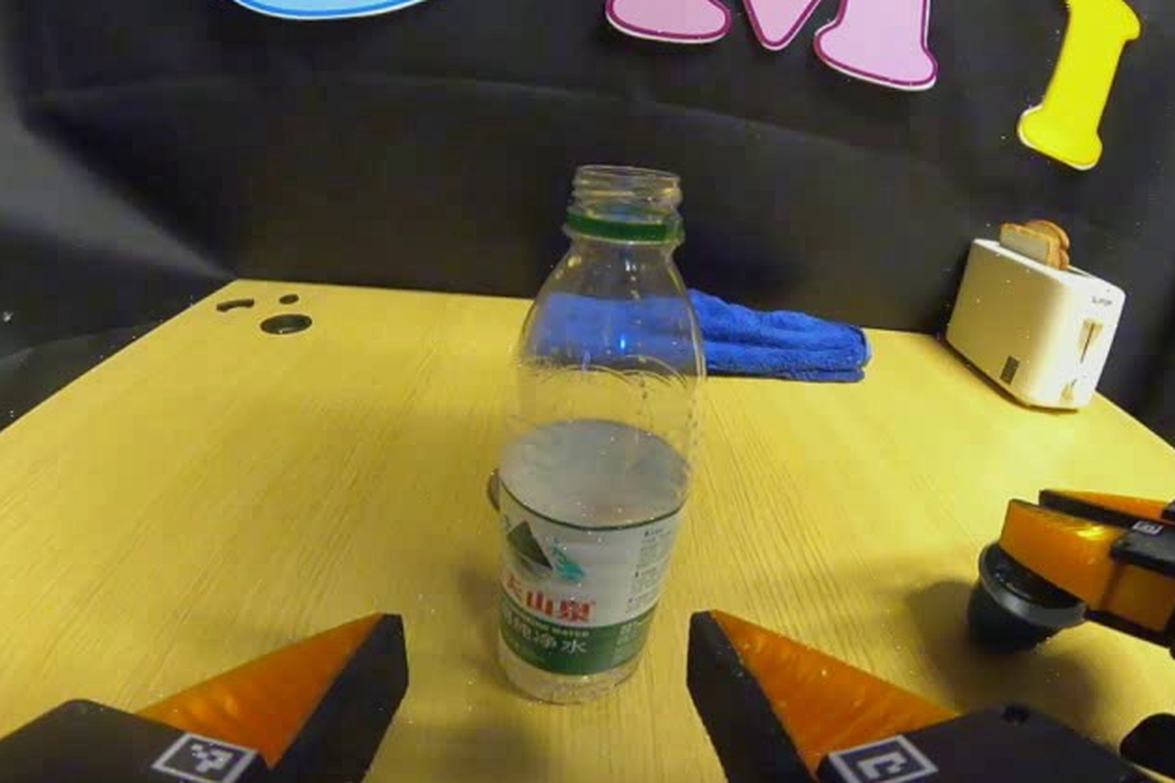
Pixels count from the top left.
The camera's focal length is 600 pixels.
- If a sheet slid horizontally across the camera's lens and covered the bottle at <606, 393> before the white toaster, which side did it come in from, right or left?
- Left
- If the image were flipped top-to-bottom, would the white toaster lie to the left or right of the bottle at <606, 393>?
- Right
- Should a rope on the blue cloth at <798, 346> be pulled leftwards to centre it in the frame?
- Yes
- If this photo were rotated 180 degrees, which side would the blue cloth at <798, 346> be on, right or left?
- Left
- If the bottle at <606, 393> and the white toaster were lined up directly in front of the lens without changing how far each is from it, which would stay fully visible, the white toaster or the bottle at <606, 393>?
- The bottle
